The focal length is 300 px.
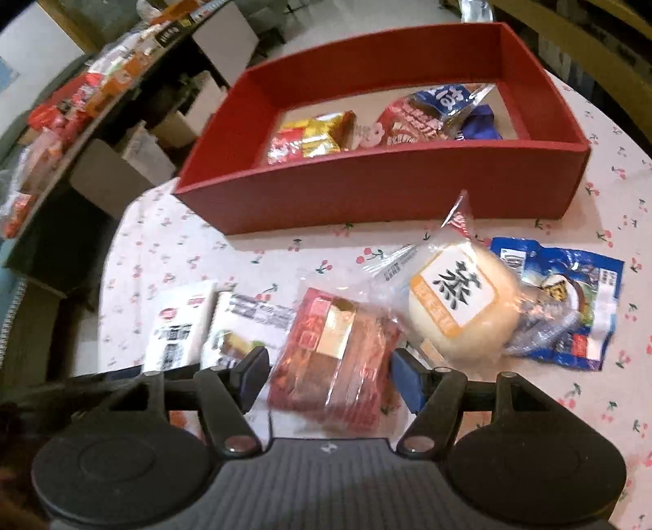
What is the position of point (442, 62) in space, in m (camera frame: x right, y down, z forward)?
(0.111, -0.217, 0.224)

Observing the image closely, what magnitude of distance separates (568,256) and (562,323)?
0.041 meters

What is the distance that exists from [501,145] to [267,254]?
18.3cm

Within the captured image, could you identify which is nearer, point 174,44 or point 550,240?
point 550,240

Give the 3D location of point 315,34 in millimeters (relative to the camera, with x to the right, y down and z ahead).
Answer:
(-69, -1221, 1116)

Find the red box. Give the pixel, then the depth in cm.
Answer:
(379, 196), 18.2 cm

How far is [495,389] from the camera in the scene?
0.252ft

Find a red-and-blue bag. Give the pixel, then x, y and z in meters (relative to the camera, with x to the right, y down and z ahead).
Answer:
(432, 114), at (0.077, -0.126, 0.193)

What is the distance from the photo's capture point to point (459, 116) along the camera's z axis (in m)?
0.189

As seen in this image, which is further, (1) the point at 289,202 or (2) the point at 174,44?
(2) the point at 174,44

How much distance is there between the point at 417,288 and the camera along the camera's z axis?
139 mm

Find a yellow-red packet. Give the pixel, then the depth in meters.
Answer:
(314,139), 0.230 meters

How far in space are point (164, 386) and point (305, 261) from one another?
0.154 m

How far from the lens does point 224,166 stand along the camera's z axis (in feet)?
0.841

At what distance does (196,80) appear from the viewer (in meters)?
0.703

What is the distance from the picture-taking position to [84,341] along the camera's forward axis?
0.785 metres

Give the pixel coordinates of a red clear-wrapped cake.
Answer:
[338,359]

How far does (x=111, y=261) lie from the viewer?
0.315 metres

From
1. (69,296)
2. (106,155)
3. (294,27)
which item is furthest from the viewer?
(294,27)

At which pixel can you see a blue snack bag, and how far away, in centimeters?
[571,302], 12.8 centimeters

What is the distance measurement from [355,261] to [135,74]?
2.197 ft

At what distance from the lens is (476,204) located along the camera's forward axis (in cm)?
17.0
